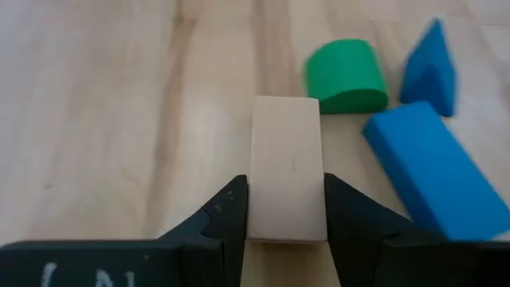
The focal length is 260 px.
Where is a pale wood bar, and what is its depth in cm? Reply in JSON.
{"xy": [287, 167], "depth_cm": 9.6}
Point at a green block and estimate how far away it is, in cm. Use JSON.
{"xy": [346, 76], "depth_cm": 10.4}
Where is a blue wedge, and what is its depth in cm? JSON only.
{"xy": [430, 70], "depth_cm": 10.2}
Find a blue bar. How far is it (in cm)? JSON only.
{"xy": [437, 178], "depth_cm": 8.8}
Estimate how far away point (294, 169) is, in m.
0.096
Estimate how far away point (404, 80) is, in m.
0.116
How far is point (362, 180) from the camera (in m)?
0.102
